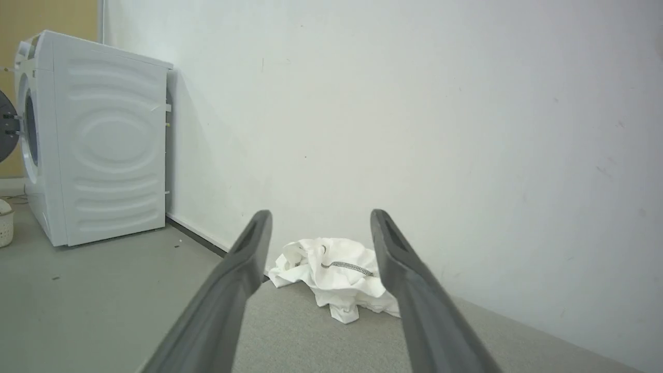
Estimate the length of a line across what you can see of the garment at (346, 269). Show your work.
True span: about 12.5 cm
Endpoints: (328, 304), (361, 243)
Apparent span = sqrt((361 - 328)^2 + (304 - 243)^2) = 69 px
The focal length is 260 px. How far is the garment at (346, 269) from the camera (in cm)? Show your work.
Depth = focal length * true span / apparent span = 260 * 12.5 / 69 = 47.1 cm
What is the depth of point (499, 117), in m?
0.572
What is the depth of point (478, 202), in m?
0.615
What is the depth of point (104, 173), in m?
1.121
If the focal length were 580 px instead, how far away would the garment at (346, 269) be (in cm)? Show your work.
Depth = focal length * true span / apparent span = 580 * 12.5 / 69 = 105.1 cm
